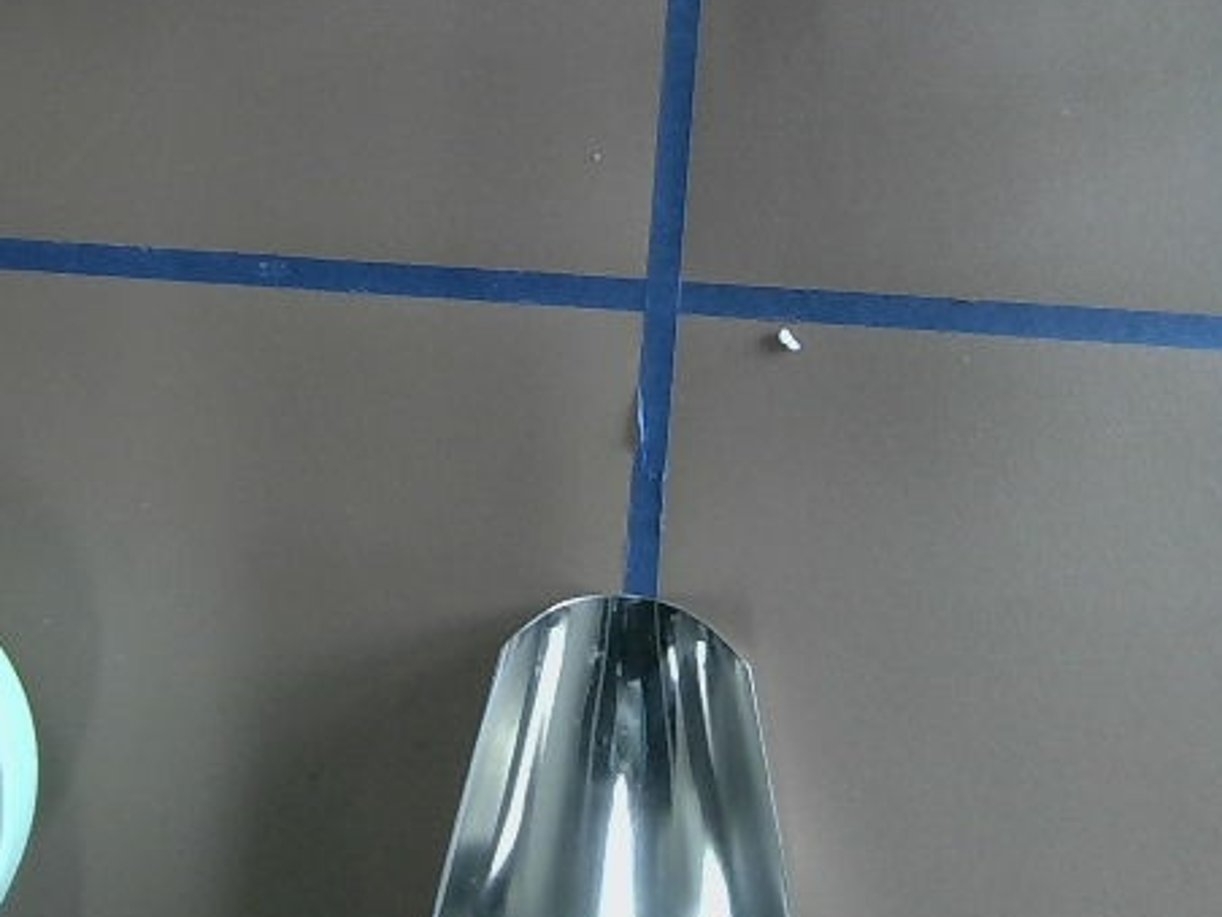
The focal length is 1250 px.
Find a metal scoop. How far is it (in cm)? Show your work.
Position in the image: (612, 856)
Edge pixels: (466, 787), (769, 787)
Apparent span = 769 - 466 = 303 px
Actual span ≈ 8.4 cm
Depth = focal length · actual span / apparent span = 1250 · 8.4 / 303 = 34.7 cm
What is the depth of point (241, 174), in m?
0.39
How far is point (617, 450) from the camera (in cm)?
37.3
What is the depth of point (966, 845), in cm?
35.7
